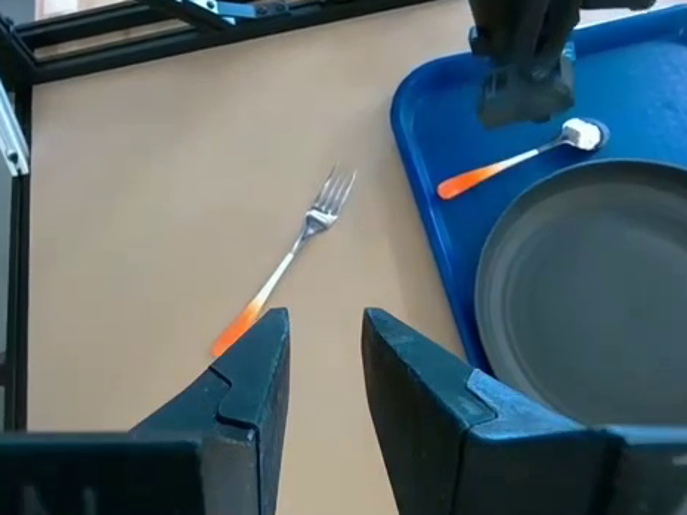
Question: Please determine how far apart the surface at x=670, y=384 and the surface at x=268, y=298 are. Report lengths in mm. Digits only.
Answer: 313

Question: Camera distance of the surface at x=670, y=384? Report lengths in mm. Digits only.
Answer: 380

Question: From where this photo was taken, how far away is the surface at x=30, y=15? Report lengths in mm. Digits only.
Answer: 525

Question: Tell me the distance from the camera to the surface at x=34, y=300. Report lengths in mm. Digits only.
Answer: 417

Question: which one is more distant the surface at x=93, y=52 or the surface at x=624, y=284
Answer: surface at x=93, y=52

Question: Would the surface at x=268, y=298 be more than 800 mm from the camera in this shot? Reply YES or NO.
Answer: NO

